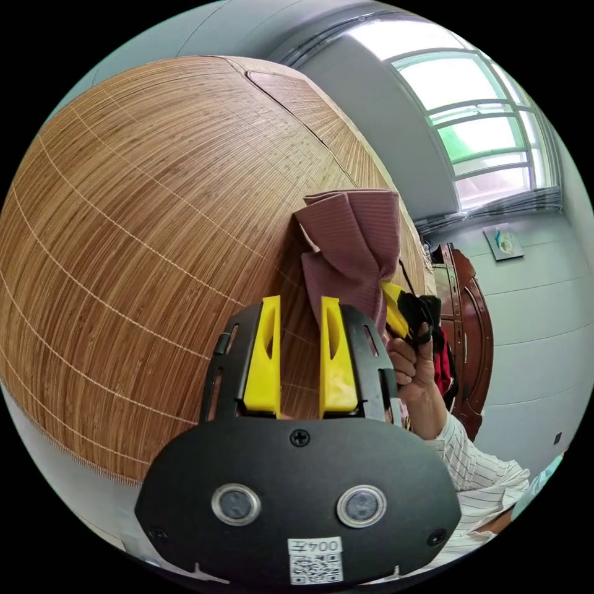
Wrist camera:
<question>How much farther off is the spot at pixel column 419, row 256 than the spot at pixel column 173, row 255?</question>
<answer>146.6 centimeters</answer>
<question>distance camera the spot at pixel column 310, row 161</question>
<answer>42.9 centimeters</answer>
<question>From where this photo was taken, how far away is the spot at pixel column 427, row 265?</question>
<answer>203.3 centimeters</answer>
